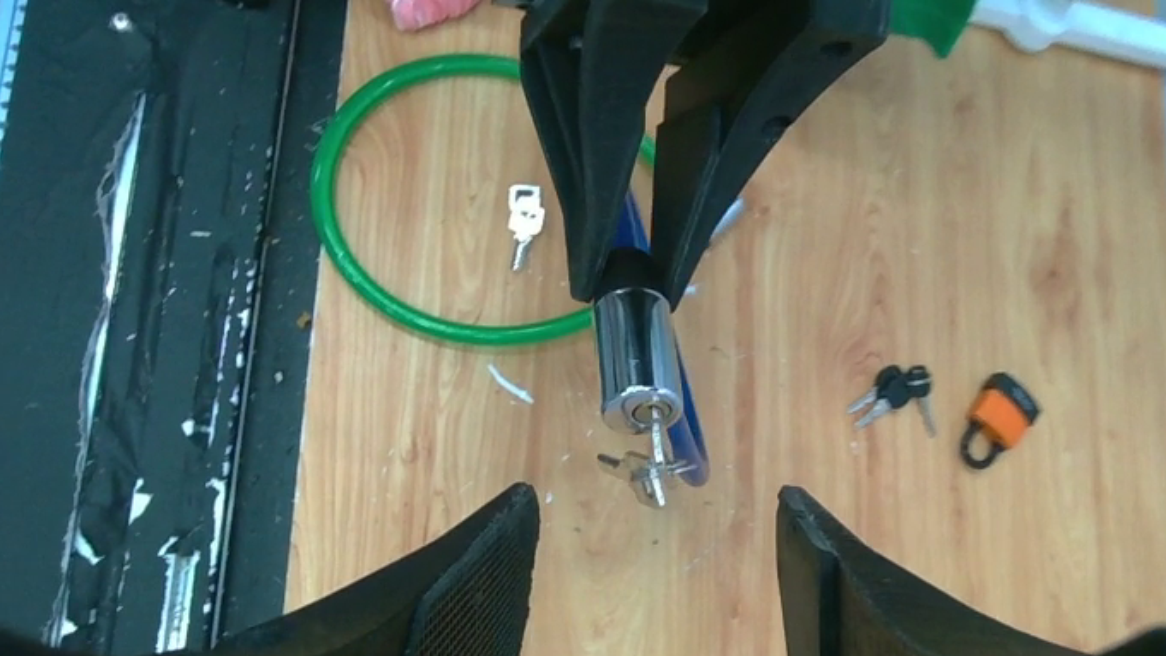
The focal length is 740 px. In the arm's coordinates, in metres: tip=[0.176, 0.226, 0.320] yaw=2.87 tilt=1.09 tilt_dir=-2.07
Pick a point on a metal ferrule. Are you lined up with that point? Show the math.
Metal ferrule: pixel (642, 398)
Spot straight below the gripper: (468, 525)
Gap right in the image ≈ 0.015 m
Gap up in the image ≈ 0.032 m
Image right, in the arm's axes = (cos(yaw), sin(yaw)) = (cos(2.87), sin(2.87)) = (-0.963, 0.268)
Image up, in the arm's axes = (-sin(yaw), cos(yaw)) = (-0.268, -0.963)
Move = gap right × image right + gap up × image up = 0.015 × (-0.963, 0.268) + 0.032 × (-0.268, -0.963) = (-0.023, -0.027) m
Goal = tip + move = (0.176, 0.226) + (-0.023, -0.027) = (0.153, 0.199) m
Distance to move = √((-0.023)² + (-0.027)²) = 0.035 m
Lined up (within 0.02 m)? 0.035 ≥ 0.02, so no
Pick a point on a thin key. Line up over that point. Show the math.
Thin key: pixel (920, 377)
Spot straight below the gripper: (468, 525)
Gap right in the image ≈ 0.310 m
Gap up in the image ≈ 0.110 m
Image right, in the arm's axes = (cos(yaw), sin(yaw)) = (cos(2.87), sin(2.87)) = (-0.963, 0.268)
Image up, in the arm's axes = (-sin(yaw), cos(yaw)) = (-0.268, -0.963)
Move = gap right × image right + gap up × image up = 0.310 × (-0.963, 0.268) + 0.110 × (-0.268, -0.963) = (-0.328, -0.023) m
Goal = tip + move = (0.176, 0.226) + (-0.328, -0.023) = (-0.152, 0.203) m
Distance to move = √((-0.328)² + (-0.023)²) = 0.329 m
Lined up to begin with (within 0.02 m)? 0.329 ≥ 0.02, so no
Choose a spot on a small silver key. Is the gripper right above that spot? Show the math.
Small silver key: pixel (526, 196)
Spot straight below the gripper: (468, 525)
Gap right in the image ≈ 0.022 m
Gap up in the image ≈ 0.203 m
Image right, in the arm's axes = (cos(yaw), sin(yaw)) = (cos(2.87), sin(2.87)) = (-0.963, 0.268)
Image up, in the arm's axes = (-sin(yaw), cos(yaw)) = (-0.268, -0.963)
Move = gap right × image right + gap up × image up = 0.022 × (-0.963, 0.268) + 0.203 × (-0.268, -0.963) = (-0.076, -0.190) m
Goal = tip + move = (0.176, 0.226) + (-0.076, -0.190) = (0.100, 0.036) m
Distance to move = √((-0.076)² + (-0.190)²) = 0.205 m
Lined up (within 0.02 m)? 0.205 ≥ 0.02, so no
